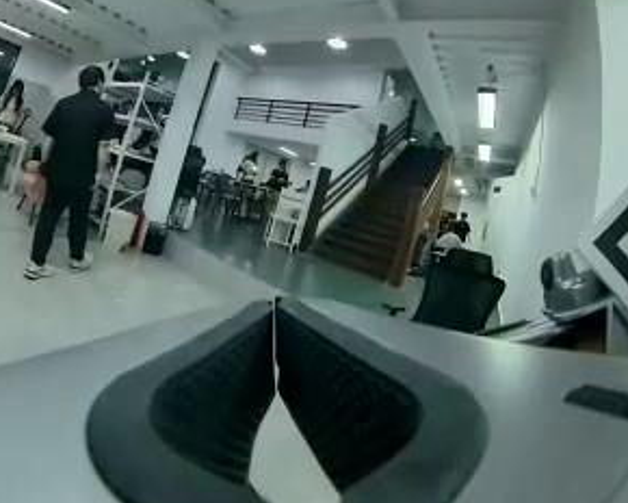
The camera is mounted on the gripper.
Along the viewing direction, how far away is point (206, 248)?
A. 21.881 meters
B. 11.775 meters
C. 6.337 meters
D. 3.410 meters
D

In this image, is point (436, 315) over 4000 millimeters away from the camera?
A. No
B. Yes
A

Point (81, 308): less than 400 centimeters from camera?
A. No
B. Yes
B

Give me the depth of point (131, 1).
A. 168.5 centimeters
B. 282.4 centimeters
B

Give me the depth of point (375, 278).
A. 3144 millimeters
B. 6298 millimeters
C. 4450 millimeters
C

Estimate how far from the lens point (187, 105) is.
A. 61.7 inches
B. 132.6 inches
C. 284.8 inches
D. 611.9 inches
B

